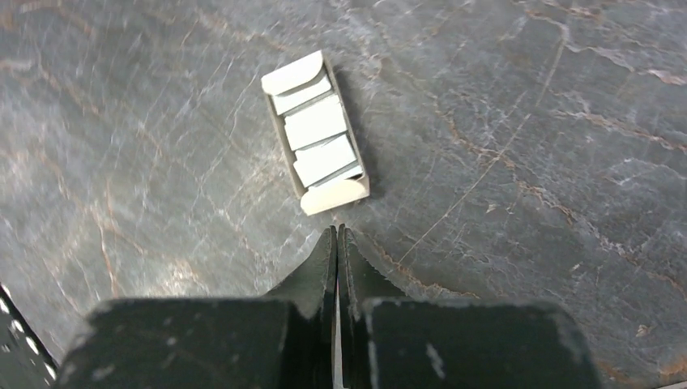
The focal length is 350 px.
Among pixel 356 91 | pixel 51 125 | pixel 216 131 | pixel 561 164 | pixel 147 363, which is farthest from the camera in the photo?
pixel 51 125

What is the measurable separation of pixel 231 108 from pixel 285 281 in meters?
0.12

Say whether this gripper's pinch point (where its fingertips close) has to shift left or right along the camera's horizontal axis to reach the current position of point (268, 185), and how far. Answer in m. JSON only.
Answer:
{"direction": "left", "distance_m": 0.035}

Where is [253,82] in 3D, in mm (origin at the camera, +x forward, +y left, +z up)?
(171, 43, 56)

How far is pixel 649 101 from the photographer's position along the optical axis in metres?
0.13

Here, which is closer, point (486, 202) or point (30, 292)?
point (486, 202)

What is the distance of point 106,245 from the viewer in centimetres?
20.4

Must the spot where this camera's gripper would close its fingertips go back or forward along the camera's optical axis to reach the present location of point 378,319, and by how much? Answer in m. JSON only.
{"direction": "back", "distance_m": 0.117}

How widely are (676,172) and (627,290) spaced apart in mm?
47

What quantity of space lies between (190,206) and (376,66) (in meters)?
0.12

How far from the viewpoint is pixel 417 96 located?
0.15m

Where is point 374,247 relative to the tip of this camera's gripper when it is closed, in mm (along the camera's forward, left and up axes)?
(11, -17, -7)

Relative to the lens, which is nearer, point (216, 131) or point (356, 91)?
point (356, 91)

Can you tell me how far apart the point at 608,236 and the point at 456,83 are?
0.09 m

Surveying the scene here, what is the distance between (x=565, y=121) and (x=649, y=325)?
0.08 meters

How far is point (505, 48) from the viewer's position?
140mm

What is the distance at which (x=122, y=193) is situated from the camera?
19.8 cm

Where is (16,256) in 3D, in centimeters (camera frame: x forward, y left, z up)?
(22.6, 21.1, -3.9)

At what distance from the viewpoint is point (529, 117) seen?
0.14 meters

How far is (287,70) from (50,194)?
0.18 m

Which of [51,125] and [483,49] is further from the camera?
[51,125]

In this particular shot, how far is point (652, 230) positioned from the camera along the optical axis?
0.13m

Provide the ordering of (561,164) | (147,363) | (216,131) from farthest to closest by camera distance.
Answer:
(216,131) → (561,164) → (147,363)

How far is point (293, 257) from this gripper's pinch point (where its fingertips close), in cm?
3.4

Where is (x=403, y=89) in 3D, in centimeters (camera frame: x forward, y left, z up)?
(15.2, -2.7, 4.6)

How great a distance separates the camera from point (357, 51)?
15.6 centimetres

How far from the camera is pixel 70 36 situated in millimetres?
201
